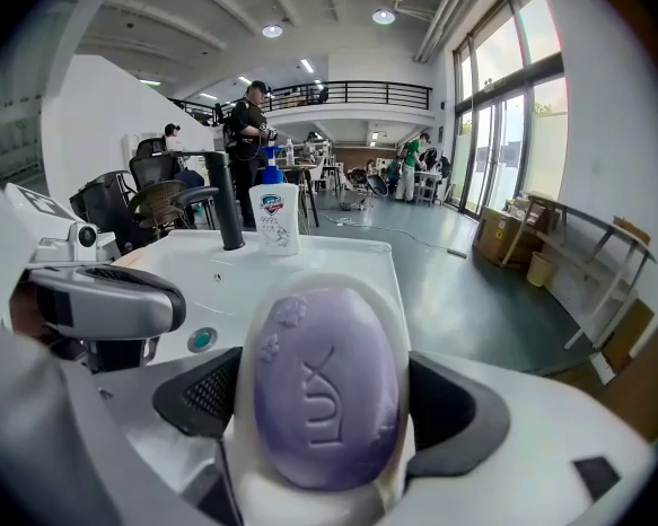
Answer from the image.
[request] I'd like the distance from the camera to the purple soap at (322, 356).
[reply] 0.07 metres.
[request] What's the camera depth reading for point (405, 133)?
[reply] 4.86 metres.
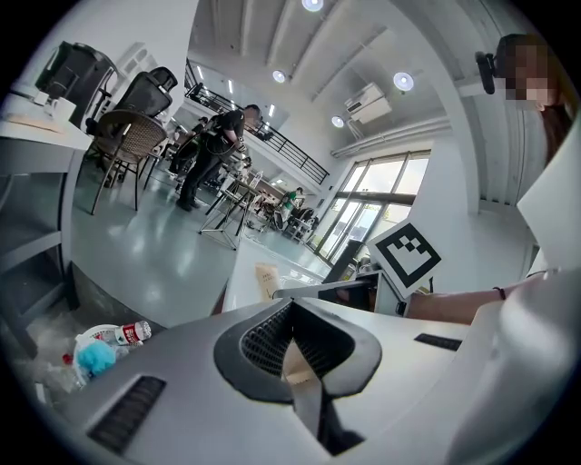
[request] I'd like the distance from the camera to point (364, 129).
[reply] 4.29 metres.
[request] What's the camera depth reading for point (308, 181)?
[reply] 5.91 metres.
